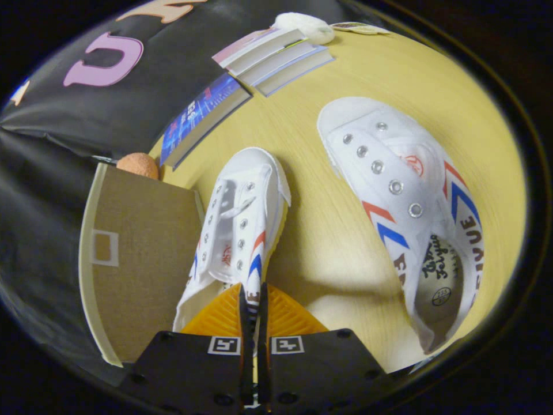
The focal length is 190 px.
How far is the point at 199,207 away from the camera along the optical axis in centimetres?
28.3

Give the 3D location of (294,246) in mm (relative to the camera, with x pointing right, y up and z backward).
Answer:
(19, -45, -190)

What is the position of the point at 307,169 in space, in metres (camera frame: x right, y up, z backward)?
(0.036, 0.049, -0.205)

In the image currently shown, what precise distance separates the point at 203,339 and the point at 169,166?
42.7 cm

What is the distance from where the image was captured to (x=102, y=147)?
0.541m

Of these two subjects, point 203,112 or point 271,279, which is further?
point 203,112

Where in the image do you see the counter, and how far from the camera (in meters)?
(319, 230), 0.180 meters

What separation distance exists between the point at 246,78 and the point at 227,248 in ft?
0.982

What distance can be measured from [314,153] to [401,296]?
0.191 meters

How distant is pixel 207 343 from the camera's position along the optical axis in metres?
0.055

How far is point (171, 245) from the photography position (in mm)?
194

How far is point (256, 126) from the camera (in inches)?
10.75

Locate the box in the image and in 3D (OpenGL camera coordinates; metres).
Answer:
[141,259], at (-0.134, -0.059, -0.147)

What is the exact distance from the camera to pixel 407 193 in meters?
0.090

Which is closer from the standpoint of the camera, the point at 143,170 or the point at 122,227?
the point at 122,227

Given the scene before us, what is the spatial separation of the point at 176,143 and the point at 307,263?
0.368 m

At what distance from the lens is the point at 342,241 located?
16.5cm

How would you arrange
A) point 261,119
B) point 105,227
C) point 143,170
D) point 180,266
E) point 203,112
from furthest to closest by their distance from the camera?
1. point 143,170
2. point 203,112
3. point 261,119
4. point 180,266
5. point 105,227

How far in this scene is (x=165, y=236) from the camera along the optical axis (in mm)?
194
